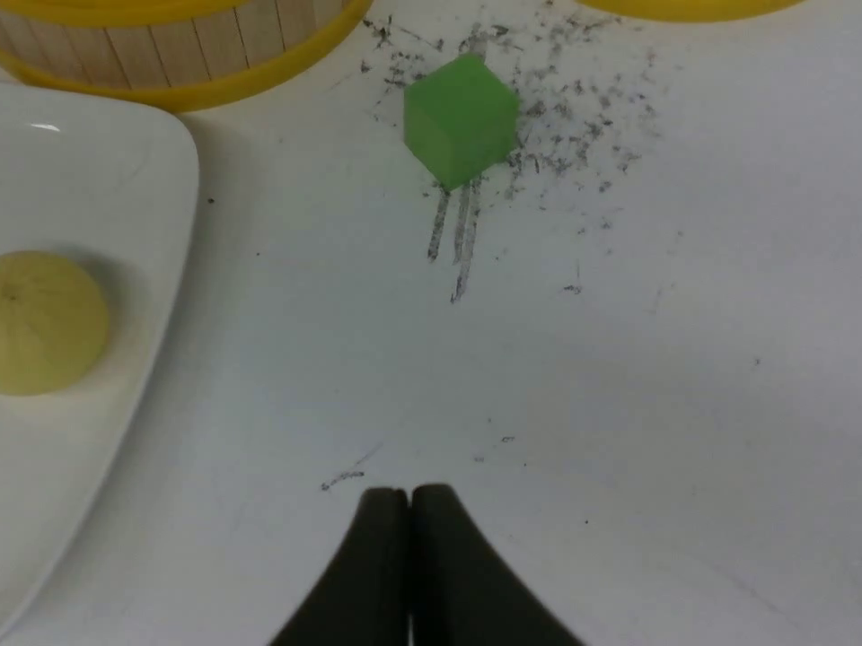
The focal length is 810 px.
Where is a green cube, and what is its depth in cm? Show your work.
Location: (460, 106)
Edges: (411, 150), (508, 90)
Size in the image = sqrt((508 - 411)**2 + (150 - 90)**2) = 114 px
Actual size ~ 4.7 cm
Distance from the camera = focal length * actual size / size in the image = 810 * 4.7 / 114 = 33.4 cm
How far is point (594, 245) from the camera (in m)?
0.332
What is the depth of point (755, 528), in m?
0.280
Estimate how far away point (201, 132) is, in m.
0.369
